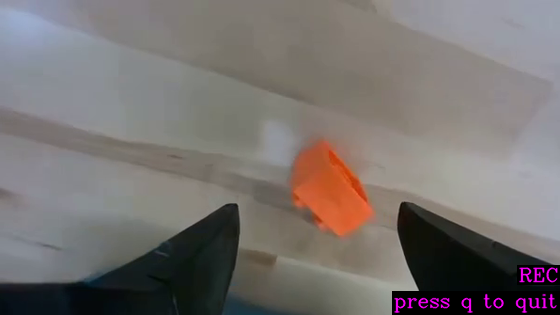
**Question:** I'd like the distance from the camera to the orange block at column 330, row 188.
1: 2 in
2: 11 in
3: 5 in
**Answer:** 3

